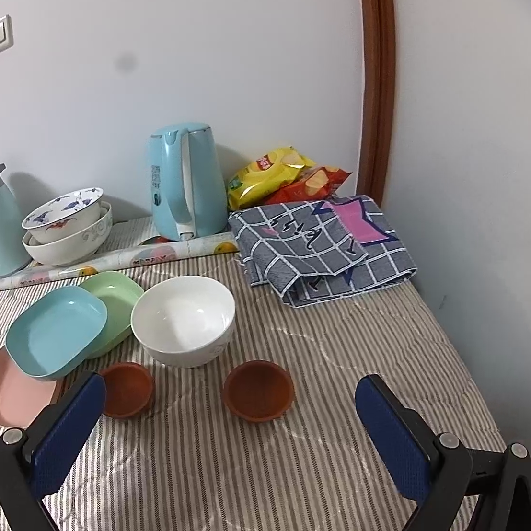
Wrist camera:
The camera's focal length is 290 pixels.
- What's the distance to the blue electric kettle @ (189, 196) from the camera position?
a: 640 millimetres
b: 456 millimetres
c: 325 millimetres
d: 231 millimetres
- b
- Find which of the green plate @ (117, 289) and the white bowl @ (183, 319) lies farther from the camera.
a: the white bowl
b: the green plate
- b
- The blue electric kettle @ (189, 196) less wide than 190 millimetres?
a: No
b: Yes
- b
